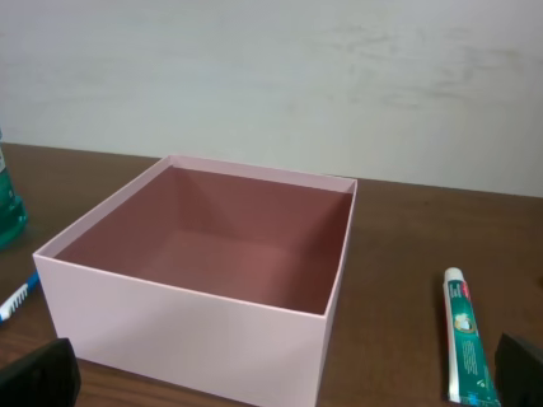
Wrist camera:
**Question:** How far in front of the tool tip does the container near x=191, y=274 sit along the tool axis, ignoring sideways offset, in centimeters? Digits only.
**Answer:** 26.7

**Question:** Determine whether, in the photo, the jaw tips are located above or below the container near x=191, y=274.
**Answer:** below

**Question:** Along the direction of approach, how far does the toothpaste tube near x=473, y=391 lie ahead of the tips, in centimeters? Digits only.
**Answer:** 13.5

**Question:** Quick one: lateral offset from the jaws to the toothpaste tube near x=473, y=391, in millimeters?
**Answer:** right: 136

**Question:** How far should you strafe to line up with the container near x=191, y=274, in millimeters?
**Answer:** left: 84

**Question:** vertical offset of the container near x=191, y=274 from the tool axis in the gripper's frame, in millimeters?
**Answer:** down: 152

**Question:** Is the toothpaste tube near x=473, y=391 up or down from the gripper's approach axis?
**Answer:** down

